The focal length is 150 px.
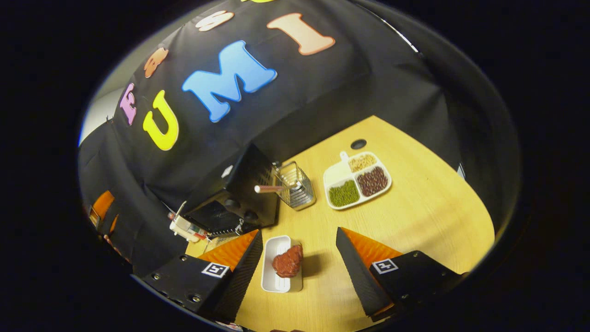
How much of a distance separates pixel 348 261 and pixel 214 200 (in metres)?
0.340

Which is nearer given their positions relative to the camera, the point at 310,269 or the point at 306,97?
the point at 310,269

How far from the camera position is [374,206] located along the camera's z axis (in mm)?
257

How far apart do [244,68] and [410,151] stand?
2.076 feet

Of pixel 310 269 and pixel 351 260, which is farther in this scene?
pixel 310 269

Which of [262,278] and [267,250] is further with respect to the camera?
[267,250]

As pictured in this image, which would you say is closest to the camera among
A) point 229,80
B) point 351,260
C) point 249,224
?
point 351,260

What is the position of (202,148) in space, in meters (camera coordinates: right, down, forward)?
(-0.456, -0.116, 0.607)

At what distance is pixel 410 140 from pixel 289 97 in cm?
43.7

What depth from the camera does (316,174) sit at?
1.475 ft

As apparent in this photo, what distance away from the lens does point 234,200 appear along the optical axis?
12.48 inches

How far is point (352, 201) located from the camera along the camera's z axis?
286mm

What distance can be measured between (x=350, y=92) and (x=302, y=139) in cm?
28.9

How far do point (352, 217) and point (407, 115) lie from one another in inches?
20.09

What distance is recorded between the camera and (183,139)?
567mm

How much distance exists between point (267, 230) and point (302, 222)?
0.396ft

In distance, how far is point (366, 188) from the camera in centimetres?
28.6

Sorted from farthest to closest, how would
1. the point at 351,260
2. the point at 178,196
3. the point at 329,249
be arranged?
the point at 178,196, the point at 329,249, the point at 351,260

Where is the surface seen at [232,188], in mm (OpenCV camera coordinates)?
(-145, 49, 311)

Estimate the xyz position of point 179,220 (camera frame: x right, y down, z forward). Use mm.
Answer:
(-484, 241, 437)

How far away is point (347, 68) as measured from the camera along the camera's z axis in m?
0.395

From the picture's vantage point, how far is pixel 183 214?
397 mm

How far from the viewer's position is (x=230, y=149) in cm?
61.8
